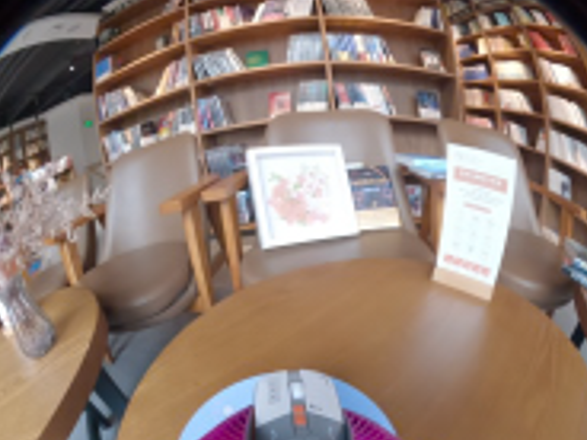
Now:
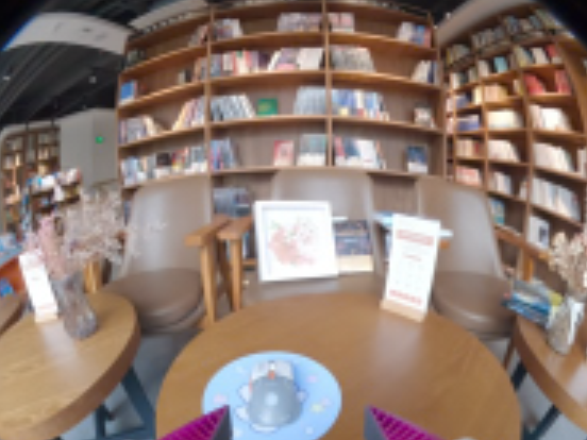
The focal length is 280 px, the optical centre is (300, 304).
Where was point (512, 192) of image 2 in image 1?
[528, 144]
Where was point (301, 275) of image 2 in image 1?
[313, 236]
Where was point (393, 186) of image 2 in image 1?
[405, 133]
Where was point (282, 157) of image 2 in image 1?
[279, 109]
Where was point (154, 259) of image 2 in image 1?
[138, 235]
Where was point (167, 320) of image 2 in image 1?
[150, 310]
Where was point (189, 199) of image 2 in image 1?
[172, 161]
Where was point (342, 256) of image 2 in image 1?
[362, 210]
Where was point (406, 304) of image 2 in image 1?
[467, 275]
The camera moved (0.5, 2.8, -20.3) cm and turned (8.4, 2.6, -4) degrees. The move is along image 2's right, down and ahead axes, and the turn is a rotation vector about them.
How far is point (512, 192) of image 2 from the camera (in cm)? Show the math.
In image 1: (528, 144)
Lens distortion: too large to triangulate
Estimated depth ~ 207.8 cm
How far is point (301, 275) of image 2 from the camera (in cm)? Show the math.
In image 1: (313, 236)
Lens distortion: small
Without the rotation = (313, 236) rotated by (-8.4, -2.6, 4) degrees = (303, 279)
Disparity in y = 279 - 275 = 4 px, too small to triangulate
Estimated depth ~ 99.3 cm
